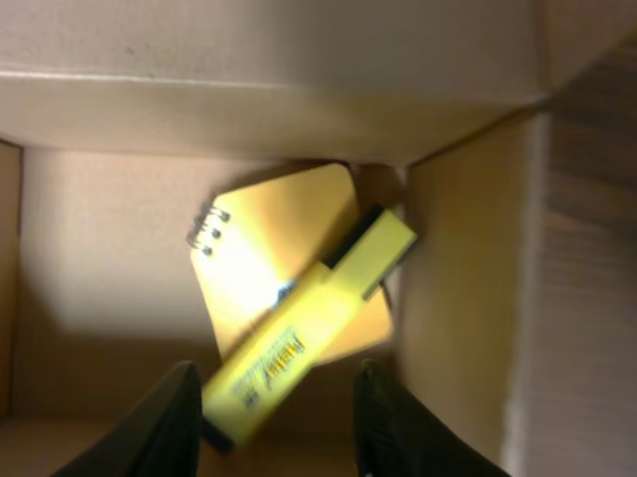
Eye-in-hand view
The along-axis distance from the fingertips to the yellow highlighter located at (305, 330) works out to 7 cm.
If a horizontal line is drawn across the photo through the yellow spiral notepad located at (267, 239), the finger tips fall below it.
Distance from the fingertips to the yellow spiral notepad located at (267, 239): 9 cm.
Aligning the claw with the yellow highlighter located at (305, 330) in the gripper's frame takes 1 cm to the right and 3 cm down.
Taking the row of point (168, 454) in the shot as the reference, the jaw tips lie above it.
